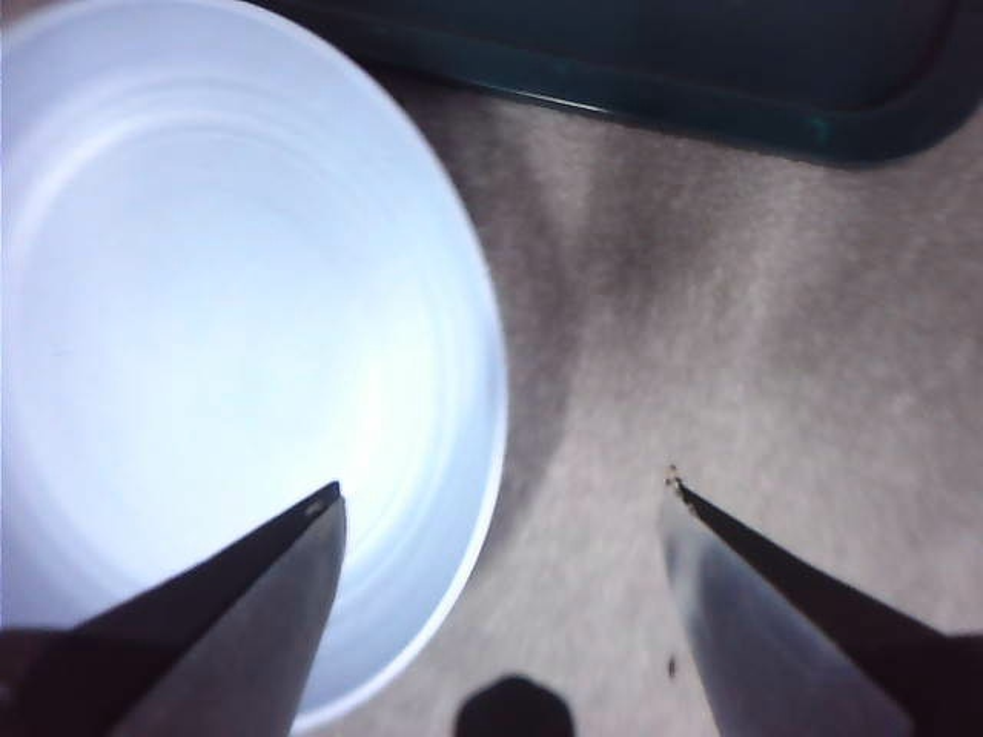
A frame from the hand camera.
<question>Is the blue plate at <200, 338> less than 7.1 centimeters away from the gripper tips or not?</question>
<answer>no</answer>
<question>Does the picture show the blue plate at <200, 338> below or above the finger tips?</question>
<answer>above</answer>
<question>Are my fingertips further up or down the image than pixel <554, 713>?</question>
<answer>up</answer>
